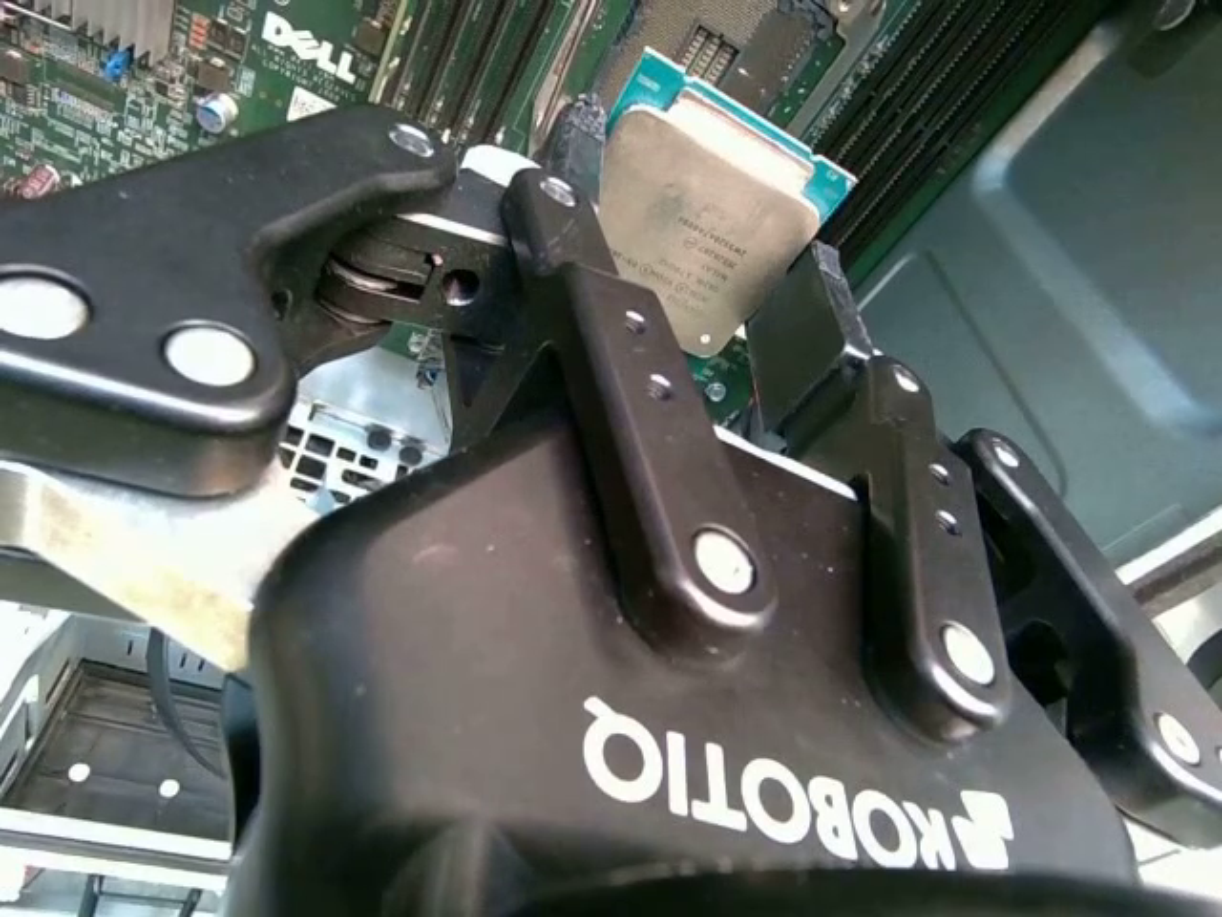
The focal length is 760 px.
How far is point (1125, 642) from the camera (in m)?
0.09
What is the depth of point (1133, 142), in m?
0.19
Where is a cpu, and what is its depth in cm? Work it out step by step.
Location: (722, 182)
Endpoints: (603, 156), (783, 272)
Size in the image = √((783 - 603)² + (272 - 156)²) = 214 px
True size ≈ 3.8 cm
Distance from the camera = focal length · true size / size in the image = 760 · 3.8 / 214 = 13.5 cm
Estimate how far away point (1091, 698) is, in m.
0.09
